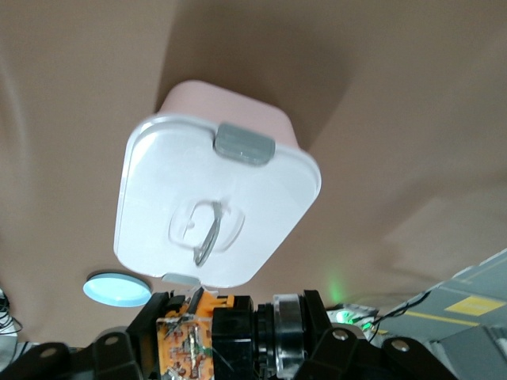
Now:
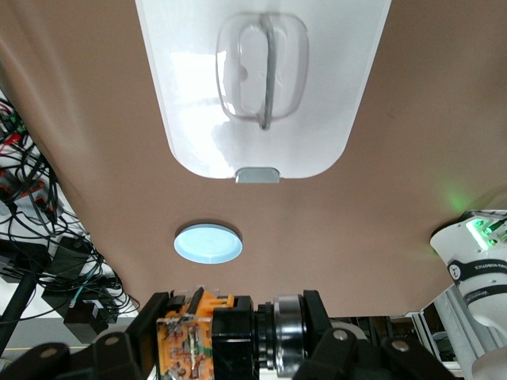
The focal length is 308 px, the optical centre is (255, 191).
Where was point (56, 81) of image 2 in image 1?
[14, 144]
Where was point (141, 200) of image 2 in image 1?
[63, 245]
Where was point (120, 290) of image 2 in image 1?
[4, 313]
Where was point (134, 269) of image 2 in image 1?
[29, 296]
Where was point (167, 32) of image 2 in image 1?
[140, 193]
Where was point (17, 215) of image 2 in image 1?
out of view
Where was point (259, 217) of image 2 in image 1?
hidden
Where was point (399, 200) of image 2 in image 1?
[292, 288]
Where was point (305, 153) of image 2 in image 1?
[223, 273]
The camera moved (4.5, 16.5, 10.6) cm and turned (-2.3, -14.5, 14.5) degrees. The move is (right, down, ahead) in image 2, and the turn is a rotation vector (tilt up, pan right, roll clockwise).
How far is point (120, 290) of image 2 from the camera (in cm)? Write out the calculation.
Match in image 1: (4, 313)
Lens distortion: small
With the camera's turn undone = (4, 313) rotated by (2.3, 14.5, -14.5) degrees = (145, 325)
Shift in y = 325 − 290 = 35 px
Pixels from centre = 325 − 191 = 134 px
Depth = (focal length × move down − pixels from centre × move ahead) ÷ shift = (308 × 16.5 − 134 × 10.6) ÷ 35 = (5082 − 1420.4) ÷ 35 = 3661.6 ÷ 35 = 104.6 cm
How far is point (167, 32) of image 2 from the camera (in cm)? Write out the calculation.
Match in image 1: (140, 193)
Lens distortion: small
With the camera's turn undone = (140, 193) rotated by (2.3, 14.5, -14.5) degrees = (224, 199)
Shift in y = 199 − 32 = 167 px
Pixels from centre = 199 − 191 = 8 px
Depth = (focal length × move down − pixels from centre × move ahead) ÷ shift = (308 × 16.5 − 8 × 10.6) ÷ 167 = (5082 − 84.8) ÷ 167 = 4997.2 ÷ 167 = 29.9 cm
